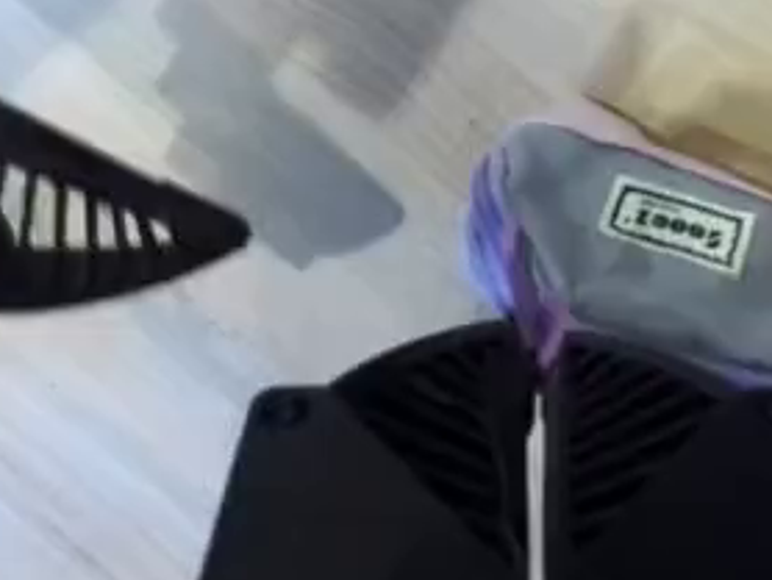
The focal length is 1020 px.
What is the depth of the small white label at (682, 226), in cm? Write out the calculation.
Actual span ≈ 3.9 cm
Edges: (605, 204), (747, 246)
Span in the image = √((747 − 605)² + (246 − 204)²) = 148 px
Depth = focal length × actual span / span in the image = 1020 × 3.9 / 148 = 26.9 cm
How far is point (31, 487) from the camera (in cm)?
39.2
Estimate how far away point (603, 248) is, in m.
0.27
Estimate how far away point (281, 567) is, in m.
0.12
